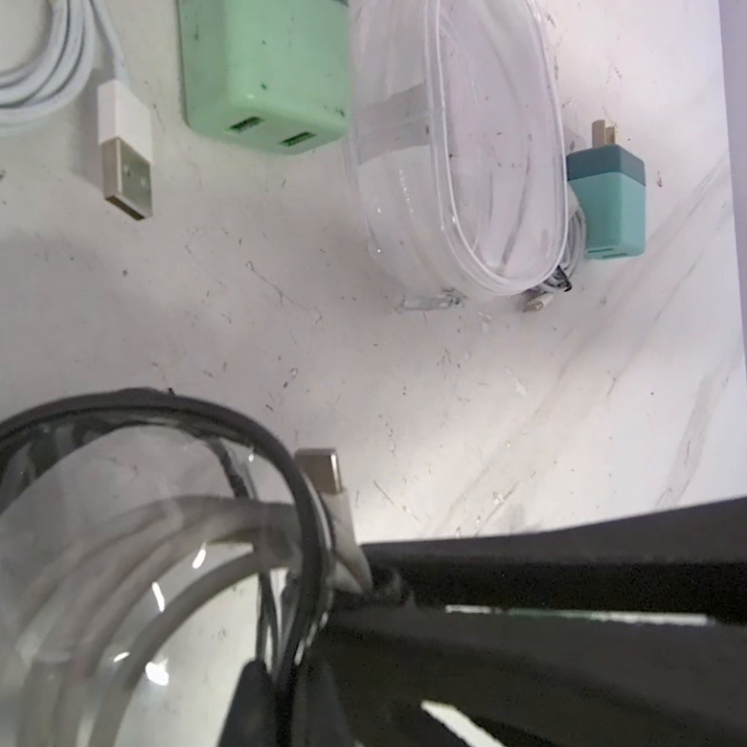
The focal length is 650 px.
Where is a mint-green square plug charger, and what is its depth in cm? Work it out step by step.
Pixel: (265, 59)
Opposite edges: (179, 16), (347, 10)
Span in pixels = sqrt((347 - 179)^2 + (16 - 10)^2) = 168 px
Actual span: about 4.3 cm
Depth = focal length * actual span / span in pixels = 650 * 4.3 / 168 = 16.6 cm
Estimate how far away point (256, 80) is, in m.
0.150
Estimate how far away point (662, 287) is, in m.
0.419
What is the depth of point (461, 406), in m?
0.248
